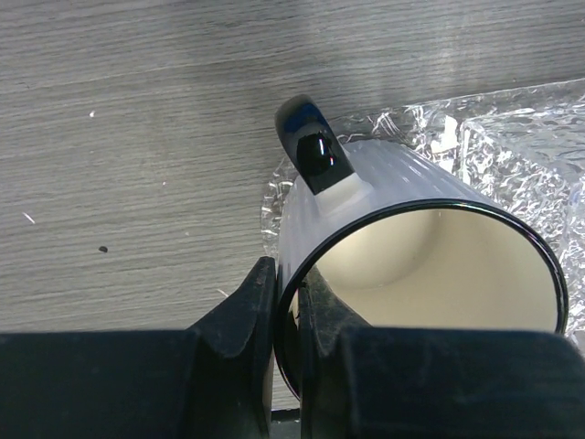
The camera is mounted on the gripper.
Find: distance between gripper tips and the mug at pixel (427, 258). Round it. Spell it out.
Nine centimetres.
